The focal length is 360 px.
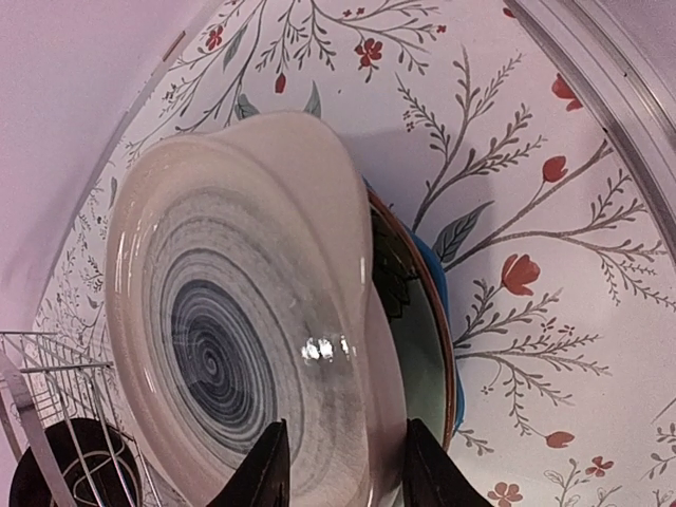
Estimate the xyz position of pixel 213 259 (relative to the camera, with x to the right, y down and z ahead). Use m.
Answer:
(-0.049, 0.003, 0.134)

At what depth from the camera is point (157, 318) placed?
16.6 centimetres

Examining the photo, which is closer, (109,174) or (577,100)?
(577,100)

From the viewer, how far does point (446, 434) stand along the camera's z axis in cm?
10.8

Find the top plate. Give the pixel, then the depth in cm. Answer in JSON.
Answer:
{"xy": [243, 317], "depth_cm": 13.1}

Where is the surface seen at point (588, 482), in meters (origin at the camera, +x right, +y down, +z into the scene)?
(0.110, 0.102, 0.110)

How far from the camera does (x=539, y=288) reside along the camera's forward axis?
12.0 cm

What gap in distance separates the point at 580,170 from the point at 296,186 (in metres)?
0.101

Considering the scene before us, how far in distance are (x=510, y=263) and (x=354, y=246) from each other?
6.8 centimetres

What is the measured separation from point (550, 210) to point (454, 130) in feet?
0.157

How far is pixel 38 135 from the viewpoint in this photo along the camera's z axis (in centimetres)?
22.0

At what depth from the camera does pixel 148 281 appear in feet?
0.540

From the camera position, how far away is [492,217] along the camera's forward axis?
0.127 m

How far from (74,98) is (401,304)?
0.949ft

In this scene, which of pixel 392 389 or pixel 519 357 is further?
pixel 519 357

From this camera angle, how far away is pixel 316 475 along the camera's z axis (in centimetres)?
11.8

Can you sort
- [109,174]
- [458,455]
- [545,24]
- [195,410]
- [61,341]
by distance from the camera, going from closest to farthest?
[545,24]
[458,455]
[195,410]
[109,174]
[61,341]

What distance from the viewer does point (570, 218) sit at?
113 millimetres
